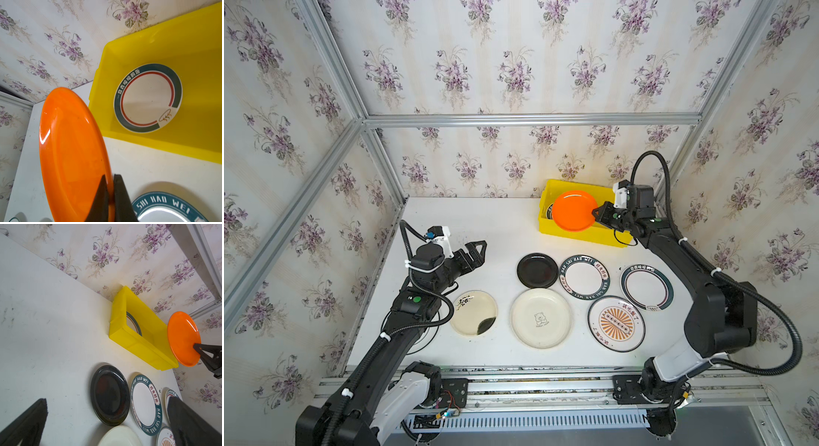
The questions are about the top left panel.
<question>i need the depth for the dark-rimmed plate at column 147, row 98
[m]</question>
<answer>The depth is 0.322 m.</answer>
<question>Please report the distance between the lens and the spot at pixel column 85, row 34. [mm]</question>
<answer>376 mm, roughly.</answer>
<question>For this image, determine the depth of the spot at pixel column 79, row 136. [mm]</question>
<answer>Around 129 mm.</answer>
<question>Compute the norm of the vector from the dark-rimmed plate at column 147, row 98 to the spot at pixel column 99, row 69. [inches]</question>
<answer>Close to 5.8 in.</answer>
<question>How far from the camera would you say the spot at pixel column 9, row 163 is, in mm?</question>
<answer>Around 681 mm.</answer>
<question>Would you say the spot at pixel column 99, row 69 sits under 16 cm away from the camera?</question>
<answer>No.</answer>
